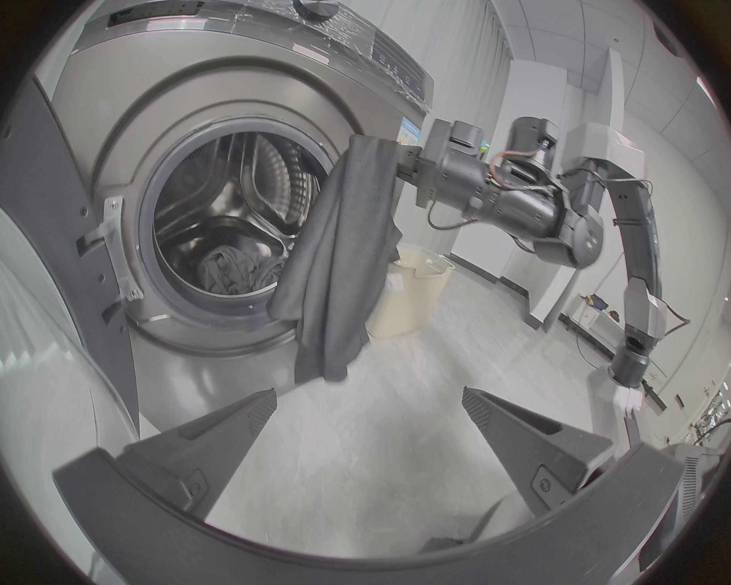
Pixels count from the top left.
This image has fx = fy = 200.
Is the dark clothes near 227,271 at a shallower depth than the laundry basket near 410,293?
yes
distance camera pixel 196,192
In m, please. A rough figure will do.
~0.34 meters
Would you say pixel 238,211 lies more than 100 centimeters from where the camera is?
no
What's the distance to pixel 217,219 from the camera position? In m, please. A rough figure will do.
~0.40 meters
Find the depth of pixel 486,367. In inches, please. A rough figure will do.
~33 inches
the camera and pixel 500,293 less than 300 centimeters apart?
yes
